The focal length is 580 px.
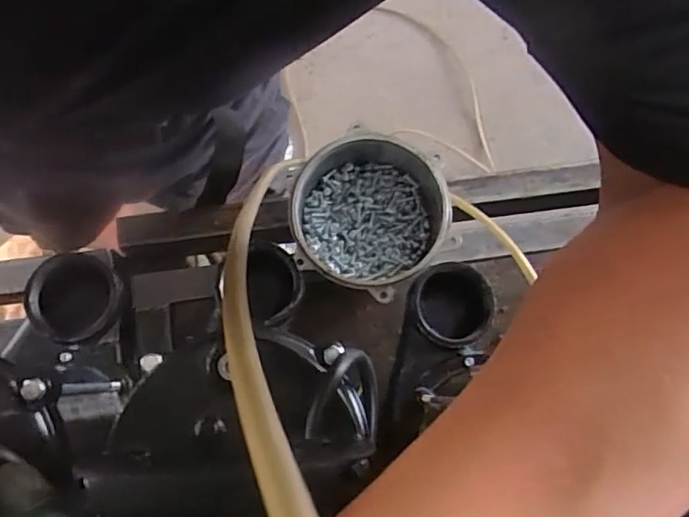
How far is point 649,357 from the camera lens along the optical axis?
0.591ft

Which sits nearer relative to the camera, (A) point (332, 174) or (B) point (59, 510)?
(B) point (59, 510)

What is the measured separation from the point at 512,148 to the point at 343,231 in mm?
555

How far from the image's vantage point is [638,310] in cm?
18.6

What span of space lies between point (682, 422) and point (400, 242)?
435 mm

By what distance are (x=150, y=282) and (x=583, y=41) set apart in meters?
0.531

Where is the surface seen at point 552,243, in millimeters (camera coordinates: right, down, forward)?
(254, -19, 718)

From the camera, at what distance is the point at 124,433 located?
9.87 inches

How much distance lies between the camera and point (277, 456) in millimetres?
127

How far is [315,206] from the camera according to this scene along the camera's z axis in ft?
1.967

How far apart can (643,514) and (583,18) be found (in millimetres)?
160

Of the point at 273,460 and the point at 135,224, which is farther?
the point at 135,224

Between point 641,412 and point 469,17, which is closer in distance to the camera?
point 641,412

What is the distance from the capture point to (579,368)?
18.6 centimetres

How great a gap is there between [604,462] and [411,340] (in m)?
0.343

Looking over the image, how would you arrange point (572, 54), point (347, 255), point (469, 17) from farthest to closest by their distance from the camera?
point (469, 17)
point (347, 255)
point (572, 54)

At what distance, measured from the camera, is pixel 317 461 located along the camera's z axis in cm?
24.2

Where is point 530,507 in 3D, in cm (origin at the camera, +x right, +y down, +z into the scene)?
(5.1, 6.8, 16.3)

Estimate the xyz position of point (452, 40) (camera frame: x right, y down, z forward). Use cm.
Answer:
(23.9, -48.2, 127.9)

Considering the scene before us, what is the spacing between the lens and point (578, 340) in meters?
0.190

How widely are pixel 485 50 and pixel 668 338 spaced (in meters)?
1.083

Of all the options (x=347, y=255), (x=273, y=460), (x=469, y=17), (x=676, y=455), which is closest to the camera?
(x=273, y=460)

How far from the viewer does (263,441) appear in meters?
0.132
